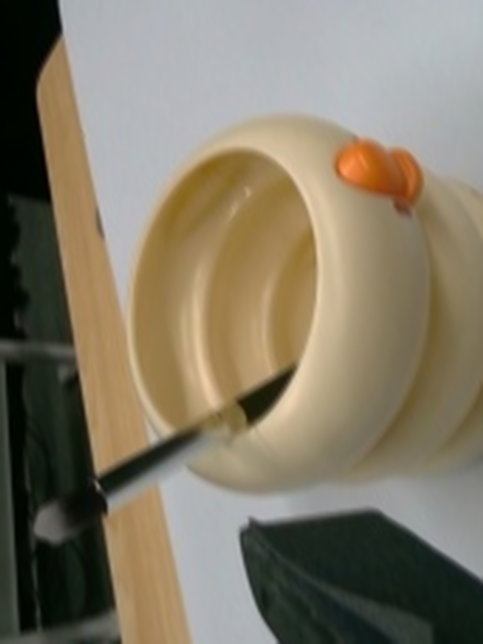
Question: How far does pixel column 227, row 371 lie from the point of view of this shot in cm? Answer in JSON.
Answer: {"result_cm": 20.6}

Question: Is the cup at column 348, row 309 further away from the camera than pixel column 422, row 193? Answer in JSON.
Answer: {"result": false}

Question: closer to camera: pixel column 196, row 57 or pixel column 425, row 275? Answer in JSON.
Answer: {"result": "pixel column 425, row 275"}

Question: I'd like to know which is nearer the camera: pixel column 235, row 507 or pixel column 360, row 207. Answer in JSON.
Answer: {"result": "pixel column 360, row 207"}

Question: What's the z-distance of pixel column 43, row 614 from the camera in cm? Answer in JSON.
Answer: {"result_cm": 189.0}

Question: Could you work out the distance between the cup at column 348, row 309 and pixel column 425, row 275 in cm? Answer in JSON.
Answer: {"result_cm": 2.2}

